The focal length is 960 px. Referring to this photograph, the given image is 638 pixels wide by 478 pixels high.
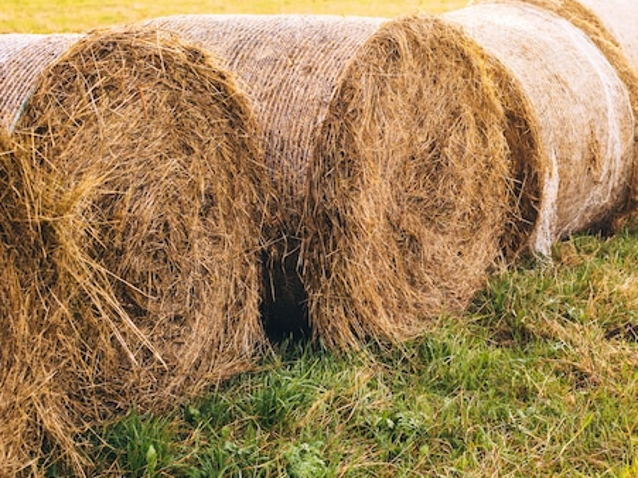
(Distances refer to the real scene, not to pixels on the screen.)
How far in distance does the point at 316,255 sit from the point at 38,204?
1518 mm

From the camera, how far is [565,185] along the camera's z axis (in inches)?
234

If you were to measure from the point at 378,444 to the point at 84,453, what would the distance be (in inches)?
44.6

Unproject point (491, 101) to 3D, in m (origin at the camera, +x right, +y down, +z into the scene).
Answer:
(0.98, -0.78, 5.40)

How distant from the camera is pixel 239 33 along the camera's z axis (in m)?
4.76

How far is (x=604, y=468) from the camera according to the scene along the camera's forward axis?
12.1 feet

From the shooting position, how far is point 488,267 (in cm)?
562

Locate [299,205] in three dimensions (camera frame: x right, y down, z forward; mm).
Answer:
(-92, -155, 4457)

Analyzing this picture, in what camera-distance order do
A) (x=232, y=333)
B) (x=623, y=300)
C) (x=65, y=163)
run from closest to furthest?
(x=65, y=163) < (x=232, y=333) < (x=623, y=300)

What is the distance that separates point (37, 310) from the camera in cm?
335

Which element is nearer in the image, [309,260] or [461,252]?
[309,260]

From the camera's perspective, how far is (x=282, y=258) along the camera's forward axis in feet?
14.9

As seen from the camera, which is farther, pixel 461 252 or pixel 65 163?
pixel 461 252

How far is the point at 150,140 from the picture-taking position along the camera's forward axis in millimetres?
3998

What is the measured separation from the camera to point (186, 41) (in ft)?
13.2

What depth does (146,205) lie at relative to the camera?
4.03 m

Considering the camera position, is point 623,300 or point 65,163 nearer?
point 65,163

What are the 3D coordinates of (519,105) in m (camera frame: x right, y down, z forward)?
(1.18, -0.78, 5.57)

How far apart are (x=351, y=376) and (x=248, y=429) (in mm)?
581

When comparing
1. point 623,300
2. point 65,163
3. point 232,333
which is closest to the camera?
point 65,163

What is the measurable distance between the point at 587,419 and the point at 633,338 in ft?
3.49

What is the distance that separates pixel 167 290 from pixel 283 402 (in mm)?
699

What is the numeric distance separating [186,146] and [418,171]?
1.45 metres
